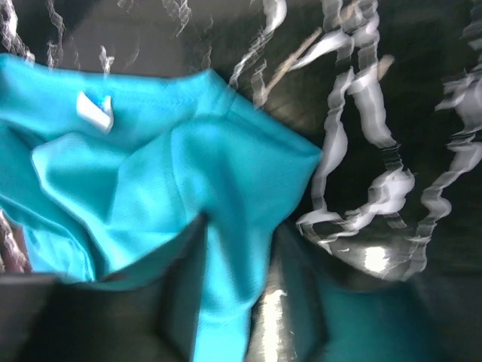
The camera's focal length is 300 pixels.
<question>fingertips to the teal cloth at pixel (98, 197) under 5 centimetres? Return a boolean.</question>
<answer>false</answer>
